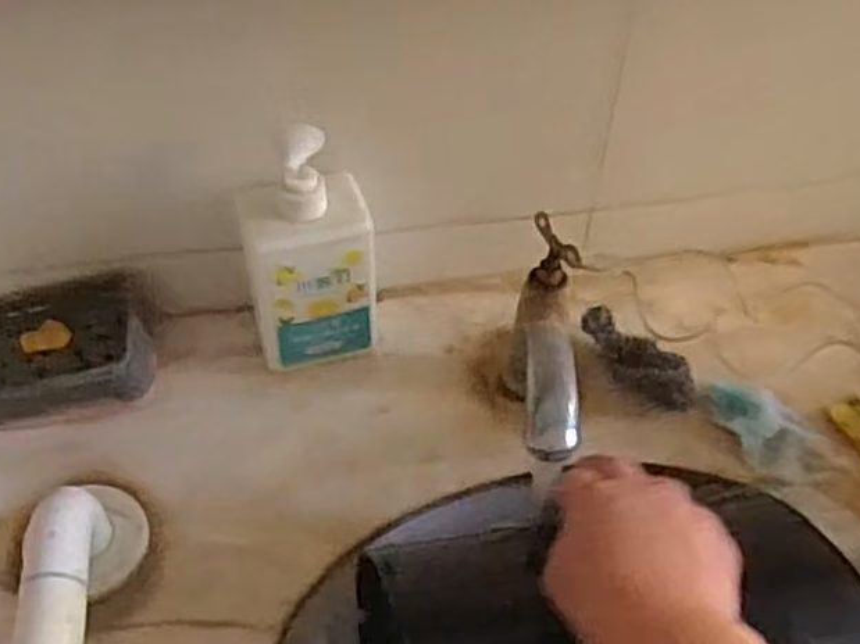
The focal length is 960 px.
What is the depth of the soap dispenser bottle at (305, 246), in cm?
62.3
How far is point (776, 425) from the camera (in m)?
0.602
